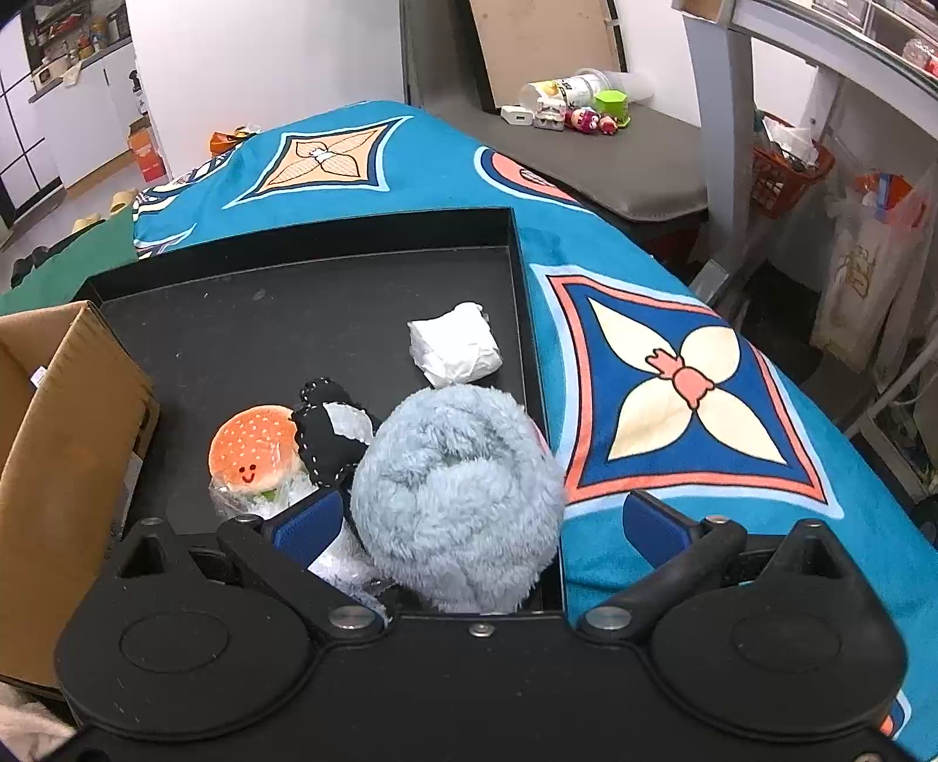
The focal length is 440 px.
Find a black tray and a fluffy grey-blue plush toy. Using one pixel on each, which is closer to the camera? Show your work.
Black tray: pixel (229, 323), depth: about 27.6 cm
Fluffy grey-blue plush toy: pixel (457, 490), depth: about 14.2 cm
Compare the depths: 14.2 < 27.6
Closer to the camera: fluffy grey-blue plush toy
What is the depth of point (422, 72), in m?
0.559
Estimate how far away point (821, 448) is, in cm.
21.5
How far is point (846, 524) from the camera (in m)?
0.185
